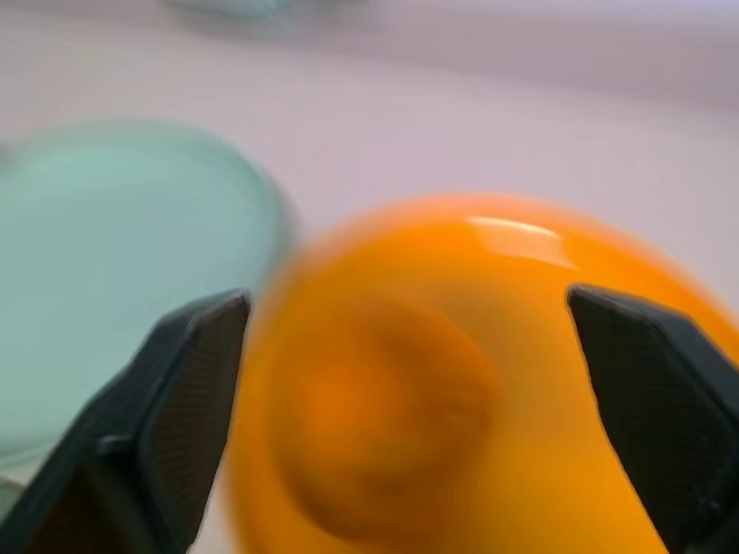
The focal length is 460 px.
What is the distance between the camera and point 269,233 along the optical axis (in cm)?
22.6

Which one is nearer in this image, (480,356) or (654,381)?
(654,381)

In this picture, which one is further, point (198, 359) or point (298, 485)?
point (298, 485)

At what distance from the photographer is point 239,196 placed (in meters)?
0.246

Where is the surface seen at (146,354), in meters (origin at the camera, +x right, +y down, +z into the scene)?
(-0.033, 0.012, 0.068)

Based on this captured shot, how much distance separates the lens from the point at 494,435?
15.4cm

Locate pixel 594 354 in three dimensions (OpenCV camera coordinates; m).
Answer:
(0.047, 0.016, 0.092)

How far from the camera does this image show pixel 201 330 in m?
0.075

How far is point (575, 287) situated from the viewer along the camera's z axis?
0.100 meters

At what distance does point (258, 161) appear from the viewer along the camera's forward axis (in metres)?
0.278

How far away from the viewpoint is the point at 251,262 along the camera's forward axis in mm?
216

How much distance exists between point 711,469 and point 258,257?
0.613 ft

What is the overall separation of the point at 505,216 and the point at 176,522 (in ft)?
0.669

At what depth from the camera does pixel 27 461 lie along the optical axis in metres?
0.166

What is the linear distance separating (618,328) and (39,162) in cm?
31.9
